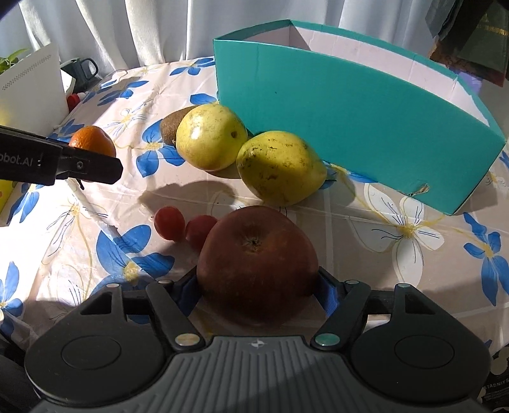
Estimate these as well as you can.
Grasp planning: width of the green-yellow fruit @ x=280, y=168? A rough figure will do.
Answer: 5cm
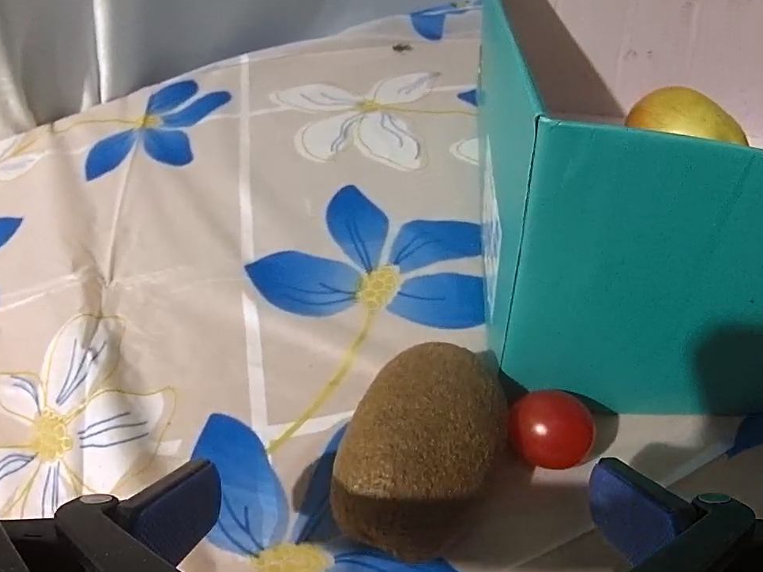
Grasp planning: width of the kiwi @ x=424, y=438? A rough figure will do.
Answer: 4cm
